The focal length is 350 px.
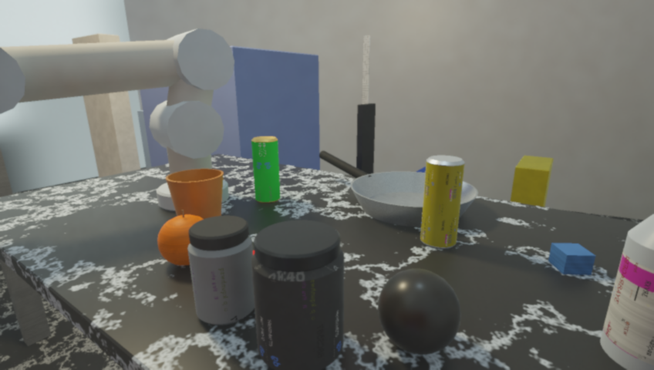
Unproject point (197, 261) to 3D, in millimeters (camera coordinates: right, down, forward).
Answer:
(-126, 74, 336)

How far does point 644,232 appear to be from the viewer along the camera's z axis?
0.286m

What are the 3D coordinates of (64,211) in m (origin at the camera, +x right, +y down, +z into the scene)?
(-0.519, 0.053, 0.685)

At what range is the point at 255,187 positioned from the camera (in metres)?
0.721

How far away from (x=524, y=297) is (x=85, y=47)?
0.730 meters

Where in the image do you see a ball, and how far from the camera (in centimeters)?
[419, 311], 28.7 centimeters

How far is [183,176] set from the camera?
596 millimetres

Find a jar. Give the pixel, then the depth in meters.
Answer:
(221, 269), 0.335 meters

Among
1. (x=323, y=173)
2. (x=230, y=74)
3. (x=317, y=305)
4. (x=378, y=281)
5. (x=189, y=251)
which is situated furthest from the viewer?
(x=323, y=173)

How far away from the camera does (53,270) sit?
46.6 centimetres

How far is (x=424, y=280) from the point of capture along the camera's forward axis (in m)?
0.304

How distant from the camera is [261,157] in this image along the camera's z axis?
0.692 meters

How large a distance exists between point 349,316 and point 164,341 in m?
0.185

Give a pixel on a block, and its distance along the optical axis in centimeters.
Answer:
(571, 259), 44.3 centimeters

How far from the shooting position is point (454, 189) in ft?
1.609

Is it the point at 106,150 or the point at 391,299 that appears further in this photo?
the point at 106,150

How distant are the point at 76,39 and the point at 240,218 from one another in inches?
97.80

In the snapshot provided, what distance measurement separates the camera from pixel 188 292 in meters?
0.416

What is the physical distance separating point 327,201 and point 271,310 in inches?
18.20

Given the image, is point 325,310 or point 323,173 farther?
point 323,173
